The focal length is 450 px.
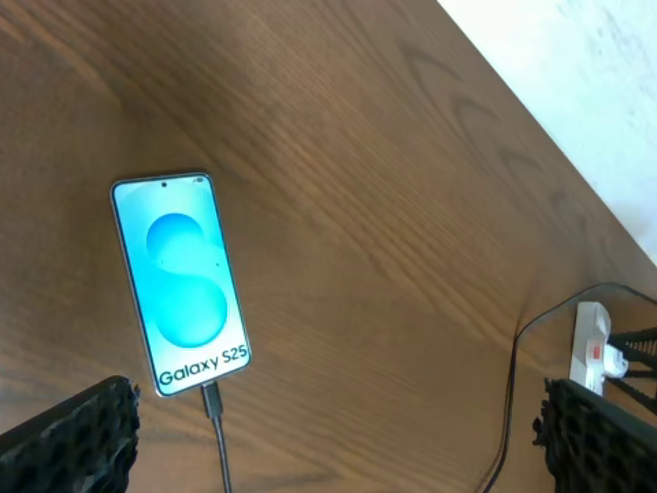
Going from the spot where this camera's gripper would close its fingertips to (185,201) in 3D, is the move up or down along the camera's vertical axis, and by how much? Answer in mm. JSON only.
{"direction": "up", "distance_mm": 65}

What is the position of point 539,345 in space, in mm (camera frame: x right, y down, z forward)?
(284, 133, 588)

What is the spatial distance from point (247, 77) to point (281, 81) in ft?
0.109

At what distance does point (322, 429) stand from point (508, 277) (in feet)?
1.058

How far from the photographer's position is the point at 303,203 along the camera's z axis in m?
0.386

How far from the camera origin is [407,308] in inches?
17.58

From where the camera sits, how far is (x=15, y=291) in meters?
0.259

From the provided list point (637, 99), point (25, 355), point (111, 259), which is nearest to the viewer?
point (25, 355)

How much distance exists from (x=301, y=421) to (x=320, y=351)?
0.190 feet

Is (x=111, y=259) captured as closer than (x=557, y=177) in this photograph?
Yes

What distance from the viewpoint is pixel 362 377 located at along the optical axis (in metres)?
0.403

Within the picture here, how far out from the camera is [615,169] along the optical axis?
69.5cm

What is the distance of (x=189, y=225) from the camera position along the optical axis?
315 millimetres

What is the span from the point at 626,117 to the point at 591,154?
0.087m

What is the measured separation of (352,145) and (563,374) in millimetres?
456

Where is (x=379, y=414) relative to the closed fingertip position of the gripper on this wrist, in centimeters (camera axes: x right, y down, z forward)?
(4.7, 12.2, 31.5)

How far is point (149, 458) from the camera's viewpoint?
291 mm

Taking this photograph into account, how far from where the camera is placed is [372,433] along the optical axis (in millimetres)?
404

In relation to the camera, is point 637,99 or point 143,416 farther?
point 637,99

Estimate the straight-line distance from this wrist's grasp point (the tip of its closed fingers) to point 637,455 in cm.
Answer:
5.5

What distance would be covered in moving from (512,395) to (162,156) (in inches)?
18.80

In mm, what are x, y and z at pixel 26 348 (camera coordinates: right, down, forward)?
(-175, 59, 259)

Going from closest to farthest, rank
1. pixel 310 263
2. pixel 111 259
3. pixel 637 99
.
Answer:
pixel 111 259
pixel 310 263
pixel 637 99

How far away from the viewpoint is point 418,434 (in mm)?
436

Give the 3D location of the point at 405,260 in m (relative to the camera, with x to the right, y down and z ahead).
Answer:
(0.079, 0.015, 0.453)

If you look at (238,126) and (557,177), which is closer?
(238,126)

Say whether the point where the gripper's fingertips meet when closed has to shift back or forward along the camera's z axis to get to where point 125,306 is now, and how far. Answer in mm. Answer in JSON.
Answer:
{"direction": "forward", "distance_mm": 197}
